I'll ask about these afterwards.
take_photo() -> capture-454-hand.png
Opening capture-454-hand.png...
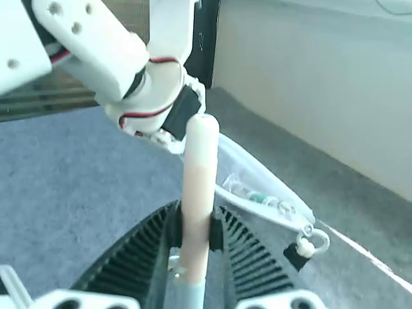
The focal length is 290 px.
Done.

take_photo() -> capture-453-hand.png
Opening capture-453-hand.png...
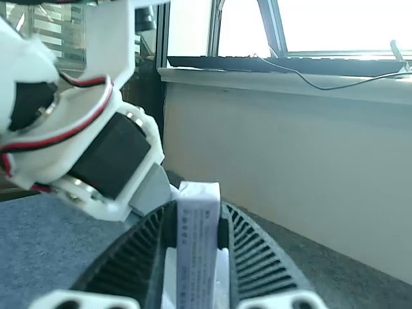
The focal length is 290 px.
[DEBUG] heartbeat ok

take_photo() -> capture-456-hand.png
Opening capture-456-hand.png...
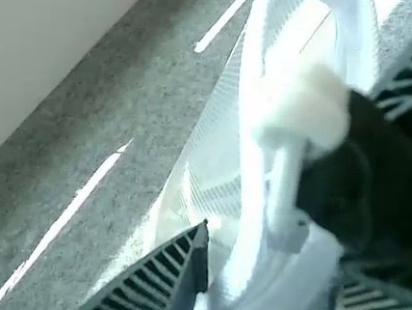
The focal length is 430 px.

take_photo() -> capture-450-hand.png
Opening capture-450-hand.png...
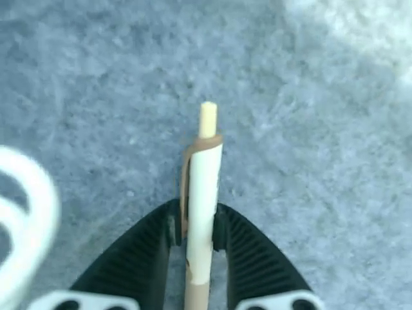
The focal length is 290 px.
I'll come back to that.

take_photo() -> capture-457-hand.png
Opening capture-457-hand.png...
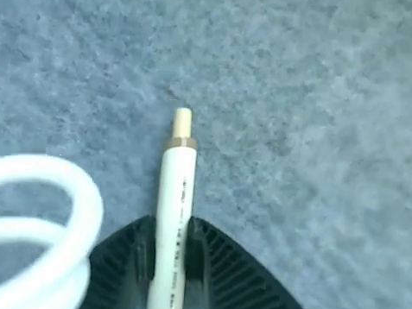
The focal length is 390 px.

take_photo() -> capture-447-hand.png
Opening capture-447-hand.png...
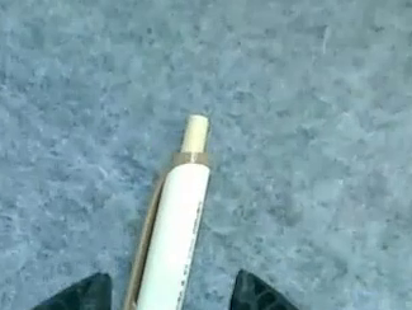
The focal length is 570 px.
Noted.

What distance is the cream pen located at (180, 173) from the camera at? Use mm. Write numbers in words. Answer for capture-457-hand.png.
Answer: One hundred fifteen millimetres.
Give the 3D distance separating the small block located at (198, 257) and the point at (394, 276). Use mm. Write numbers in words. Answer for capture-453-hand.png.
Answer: Three hundred ninety-eight millimetres.
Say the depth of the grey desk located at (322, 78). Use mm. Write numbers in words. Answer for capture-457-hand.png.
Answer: One hundred twenty-seven millimetres.
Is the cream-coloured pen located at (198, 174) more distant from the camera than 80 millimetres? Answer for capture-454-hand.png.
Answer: Yes.
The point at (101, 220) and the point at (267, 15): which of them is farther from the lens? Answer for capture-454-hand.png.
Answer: The point at (267, 15).
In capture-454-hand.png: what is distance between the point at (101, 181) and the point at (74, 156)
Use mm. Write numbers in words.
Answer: Eighty-five millimetres.
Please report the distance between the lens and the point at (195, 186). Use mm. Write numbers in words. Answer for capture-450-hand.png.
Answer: One hundred ten millimetres.
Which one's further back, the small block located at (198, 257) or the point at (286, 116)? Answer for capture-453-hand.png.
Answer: The point at (286, 116).
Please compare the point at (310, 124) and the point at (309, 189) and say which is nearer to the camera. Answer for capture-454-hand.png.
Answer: The point at (309, 189).
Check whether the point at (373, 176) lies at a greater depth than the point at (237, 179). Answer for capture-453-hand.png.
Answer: No.
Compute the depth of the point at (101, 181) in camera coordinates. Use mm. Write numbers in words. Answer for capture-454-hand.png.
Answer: Four hundred twenty millimetres.
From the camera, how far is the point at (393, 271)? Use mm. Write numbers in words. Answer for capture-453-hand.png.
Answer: Four hundred millimetres.
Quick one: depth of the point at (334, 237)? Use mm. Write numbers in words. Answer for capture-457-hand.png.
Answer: One hundred twenty millimetres.
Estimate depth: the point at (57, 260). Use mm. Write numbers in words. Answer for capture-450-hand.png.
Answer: One hundred thirty-nine millimetres.
